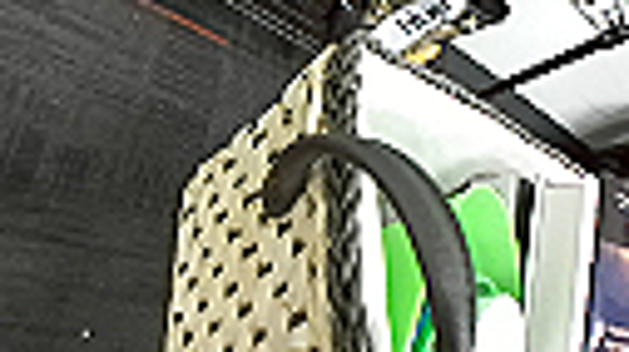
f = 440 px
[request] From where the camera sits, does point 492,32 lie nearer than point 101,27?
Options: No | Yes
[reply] No
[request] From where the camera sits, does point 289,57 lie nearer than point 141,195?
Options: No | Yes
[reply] No
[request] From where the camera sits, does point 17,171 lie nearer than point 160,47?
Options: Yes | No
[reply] Yes
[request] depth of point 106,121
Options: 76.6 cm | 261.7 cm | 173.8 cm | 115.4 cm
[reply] 76.6 cm
